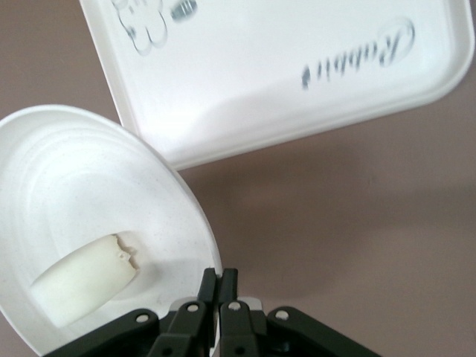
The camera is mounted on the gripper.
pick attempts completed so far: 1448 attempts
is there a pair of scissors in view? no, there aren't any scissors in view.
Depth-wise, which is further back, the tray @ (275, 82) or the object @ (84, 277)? The tray
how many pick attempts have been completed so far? 1448 pick attempts have been completed so far.
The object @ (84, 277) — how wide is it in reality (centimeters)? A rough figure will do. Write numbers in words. Four centimetres
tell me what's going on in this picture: a black gripper is positioned at the edge of a round white dish holding a pale chunk, with a white printed tray nearby on a brownish surface.
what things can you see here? there's a white tray with printed drawings and lettering, a round white dish, a pale cylinder-shaped piece in the dish, and a black gripper.
